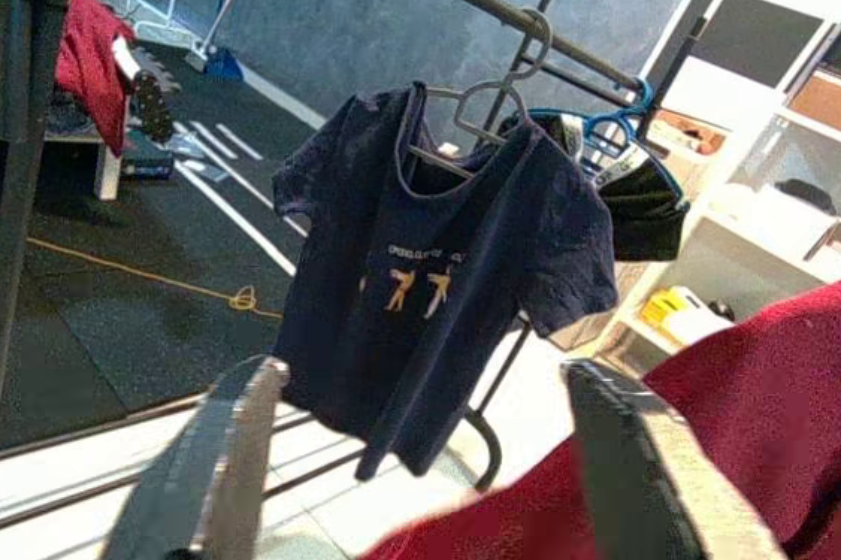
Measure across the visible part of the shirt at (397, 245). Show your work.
True size ≈ 36.5 cm
Edges: (308, 144), (490, 349)
Size in the image = sqrt((490 - 308)^2 + (349 - 144)^2) = 274 px
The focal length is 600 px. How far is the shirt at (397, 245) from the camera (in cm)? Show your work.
Distance from the camera = focal length * true size / size in the image = 600 * 36.5 / 274 = 79.9 cm
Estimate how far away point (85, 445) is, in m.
1.014
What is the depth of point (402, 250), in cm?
76.2
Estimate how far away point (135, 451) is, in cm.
104.5
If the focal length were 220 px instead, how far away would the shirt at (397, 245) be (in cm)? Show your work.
Distance from the camera = focal length * true size / size in the image = 220 * 36.5 / 274 = 29.3 cm
